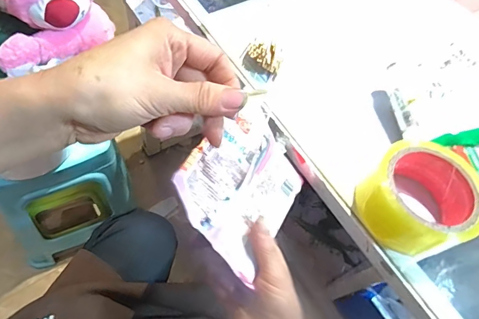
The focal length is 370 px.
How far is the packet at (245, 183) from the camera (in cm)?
35.5
